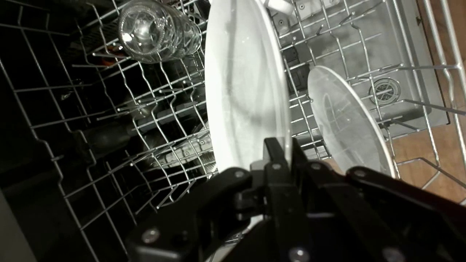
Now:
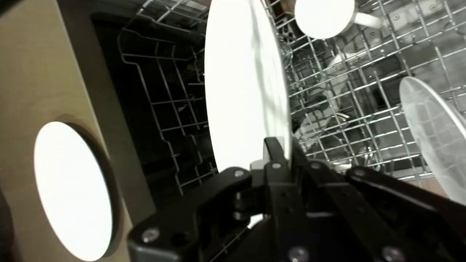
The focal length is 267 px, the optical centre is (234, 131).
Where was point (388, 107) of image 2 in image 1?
[296, 95]
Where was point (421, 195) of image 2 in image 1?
on the gripper
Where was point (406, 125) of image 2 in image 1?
[311, 112]
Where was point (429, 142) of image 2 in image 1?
[330, 128]
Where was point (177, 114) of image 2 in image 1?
[57, 105]
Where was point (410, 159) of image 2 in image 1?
[314, 144]
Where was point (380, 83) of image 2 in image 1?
[289, 71]
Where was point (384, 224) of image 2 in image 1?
on the gripper
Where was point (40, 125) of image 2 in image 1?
out of view
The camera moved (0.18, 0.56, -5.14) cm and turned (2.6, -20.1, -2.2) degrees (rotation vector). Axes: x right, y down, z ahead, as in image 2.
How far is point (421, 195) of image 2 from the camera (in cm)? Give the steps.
Same point in image 1: it moves with the camera, so can't triangulate
Depth by eye ≈ 10.5 cm
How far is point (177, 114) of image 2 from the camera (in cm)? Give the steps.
Same point in image 1: (57, 105)
Lens distortion: small
Without the rotation = (57, 105) rotated by (-2.6, 20.1, 2.2) degrees = (171, 116)
Parallax in x = 171 - 177 = -6 px, too small to triangulate
Depth by eye ≈ 57.2 cm
